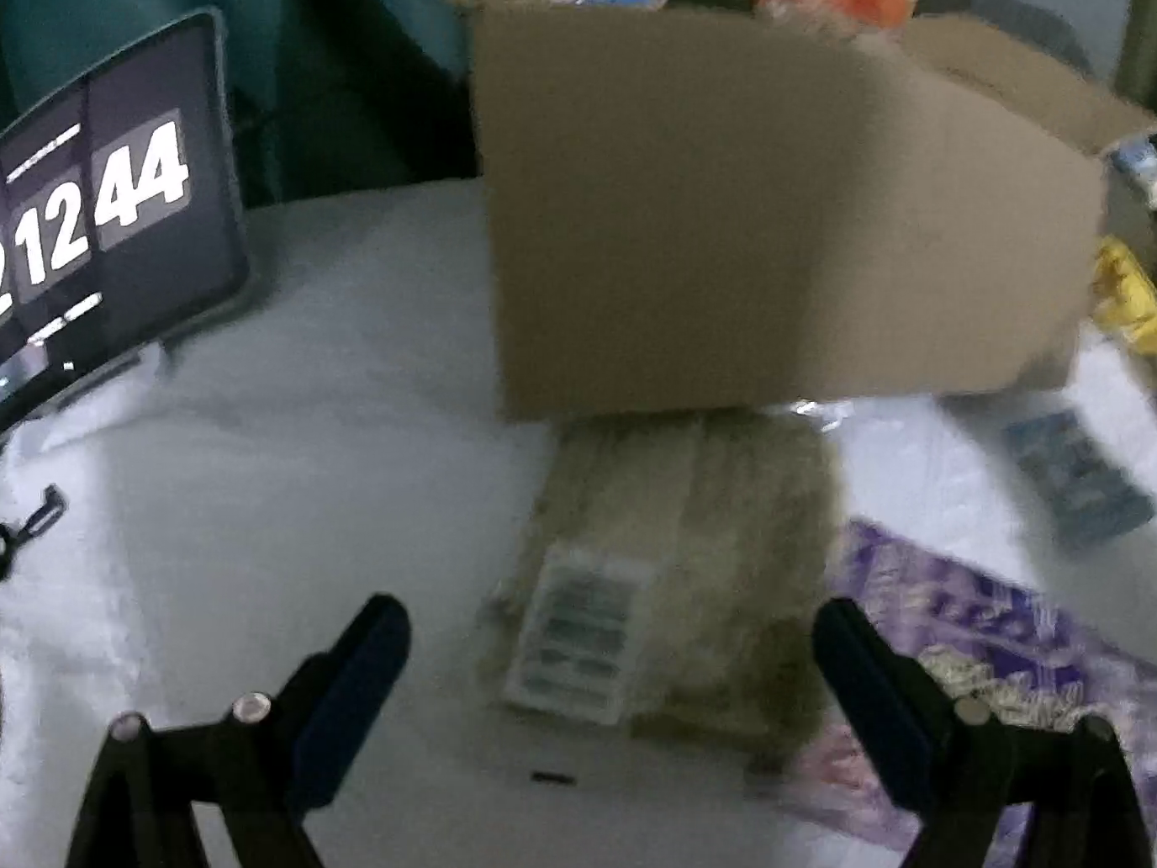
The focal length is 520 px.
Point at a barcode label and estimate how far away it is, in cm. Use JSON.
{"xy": [573, 663], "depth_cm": 12.5}
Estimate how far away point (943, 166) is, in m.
0.111
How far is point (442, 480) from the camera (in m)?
0.157
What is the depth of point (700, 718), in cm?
11.7
